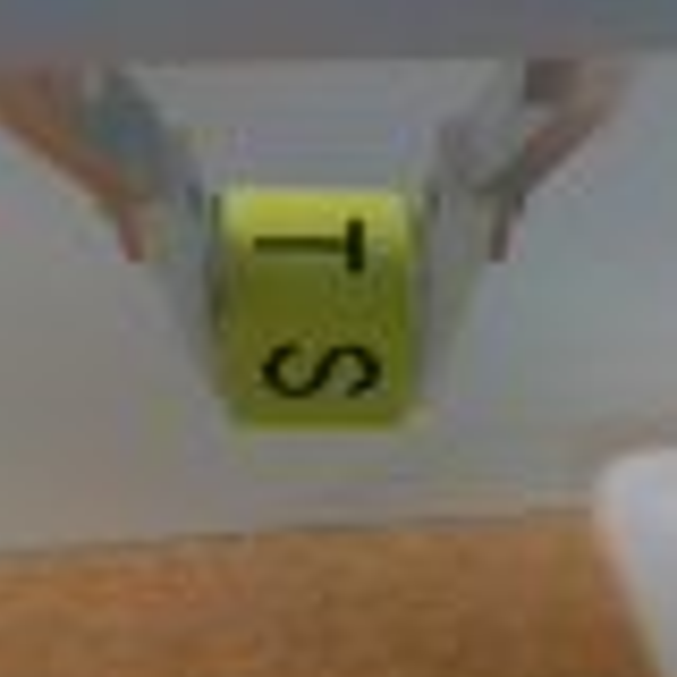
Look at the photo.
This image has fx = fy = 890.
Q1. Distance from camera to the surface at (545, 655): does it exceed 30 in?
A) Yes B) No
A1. B) No

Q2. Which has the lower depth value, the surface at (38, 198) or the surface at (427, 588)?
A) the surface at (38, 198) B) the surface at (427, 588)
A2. A) the surface at (38, 198)

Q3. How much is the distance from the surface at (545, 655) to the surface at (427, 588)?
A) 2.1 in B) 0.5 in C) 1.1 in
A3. A) 2.1 in

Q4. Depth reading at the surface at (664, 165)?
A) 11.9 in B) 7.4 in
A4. A) 11.9 in

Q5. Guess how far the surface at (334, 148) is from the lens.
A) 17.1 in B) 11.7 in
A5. B) 11.7 in

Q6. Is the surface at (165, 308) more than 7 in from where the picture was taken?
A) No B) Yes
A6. B) Yes

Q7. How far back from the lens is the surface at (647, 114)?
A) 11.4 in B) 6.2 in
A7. A) 11.4 in

